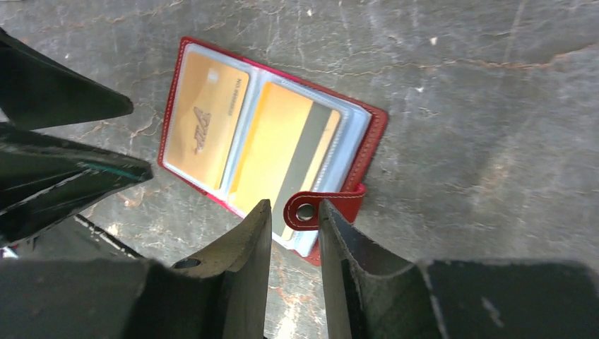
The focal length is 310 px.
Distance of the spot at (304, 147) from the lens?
180 millimeters.

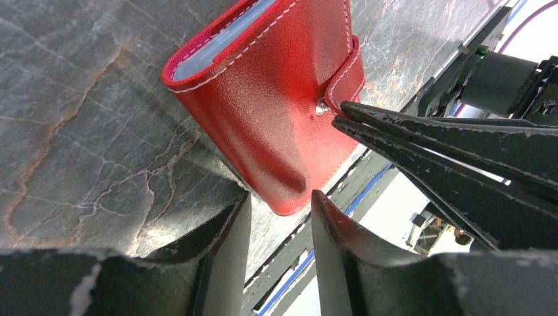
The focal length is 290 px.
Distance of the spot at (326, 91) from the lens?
118 millimeters.

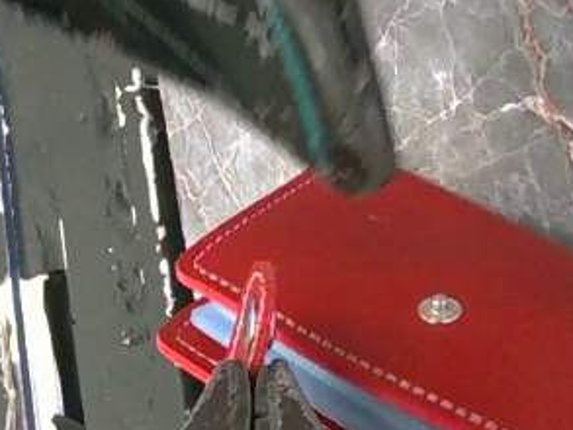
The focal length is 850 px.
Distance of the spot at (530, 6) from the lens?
224 millimeters.

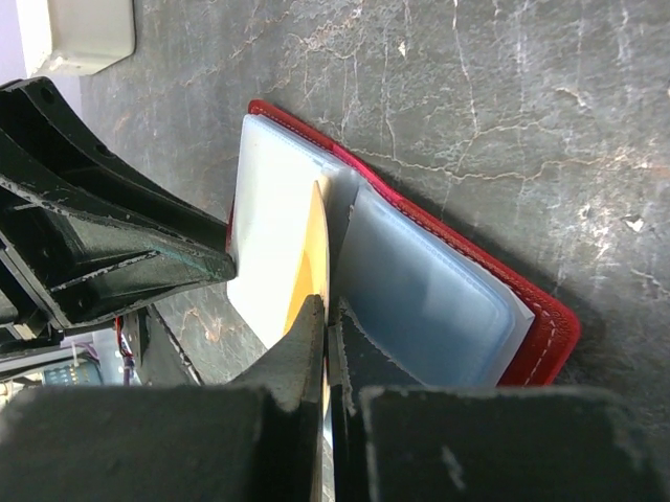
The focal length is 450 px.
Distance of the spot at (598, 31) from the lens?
89 millimeters.

